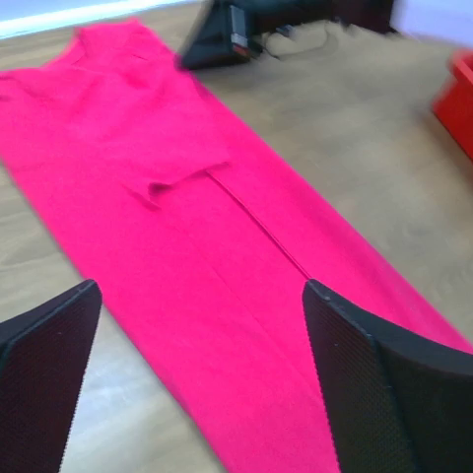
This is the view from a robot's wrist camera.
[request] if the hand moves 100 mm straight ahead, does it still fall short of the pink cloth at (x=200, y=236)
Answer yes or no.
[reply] yes
